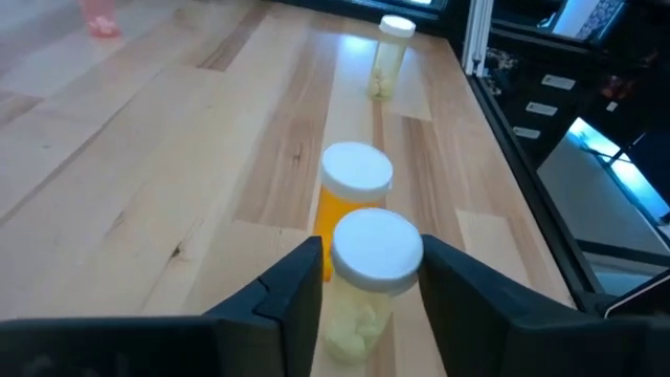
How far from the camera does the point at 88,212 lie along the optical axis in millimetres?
160

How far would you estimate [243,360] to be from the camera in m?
0.043

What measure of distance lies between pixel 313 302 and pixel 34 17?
1.224 ft

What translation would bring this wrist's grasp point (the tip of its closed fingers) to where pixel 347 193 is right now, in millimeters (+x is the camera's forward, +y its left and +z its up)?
(5, 7, 19)

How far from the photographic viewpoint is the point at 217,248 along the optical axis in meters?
0.159

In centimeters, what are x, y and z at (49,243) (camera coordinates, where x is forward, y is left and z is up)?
(14.5, 12.5, -2.2)

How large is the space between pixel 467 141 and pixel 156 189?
0.734 ft

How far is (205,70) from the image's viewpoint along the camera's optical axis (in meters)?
0.278

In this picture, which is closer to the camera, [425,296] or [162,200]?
[425,296]

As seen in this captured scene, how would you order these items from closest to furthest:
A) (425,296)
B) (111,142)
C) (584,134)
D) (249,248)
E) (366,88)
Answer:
(425,296) → (249,248) → (111,142) → (366,88) → (584,134)

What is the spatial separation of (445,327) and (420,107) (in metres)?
0.246

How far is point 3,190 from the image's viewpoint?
0.160 m

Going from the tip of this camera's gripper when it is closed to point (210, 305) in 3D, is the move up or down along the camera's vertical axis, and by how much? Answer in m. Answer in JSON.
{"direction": "down", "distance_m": 0.028}

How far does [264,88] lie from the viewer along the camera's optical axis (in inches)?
10.79

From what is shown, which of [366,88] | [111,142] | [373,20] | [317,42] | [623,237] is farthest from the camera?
[623,237]

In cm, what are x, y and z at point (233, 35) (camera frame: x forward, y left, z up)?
(33.9, 10.5, 15.7)

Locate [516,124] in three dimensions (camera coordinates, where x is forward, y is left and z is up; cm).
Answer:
(52.8, -27.9, 10.6)

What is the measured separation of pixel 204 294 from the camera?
0.141 metres

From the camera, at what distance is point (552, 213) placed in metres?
0.219

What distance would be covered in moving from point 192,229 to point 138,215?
1.08 inches

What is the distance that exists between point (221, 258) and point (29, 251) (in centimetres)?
7.8

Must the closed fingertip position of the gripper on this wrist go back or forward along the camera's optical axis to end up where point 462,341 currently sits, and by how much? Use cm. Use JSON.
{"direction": "back", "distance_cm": 3.5}

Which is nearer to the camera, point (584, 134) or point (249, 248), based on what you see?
point (249, 248)

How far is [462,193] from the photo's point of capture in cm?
22.1

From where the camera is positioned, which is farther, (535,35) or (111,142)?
(535,35)

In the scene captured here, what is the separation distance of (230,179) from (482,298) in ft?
0.518

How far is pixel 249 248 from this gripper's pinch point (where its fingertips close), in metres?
0.075
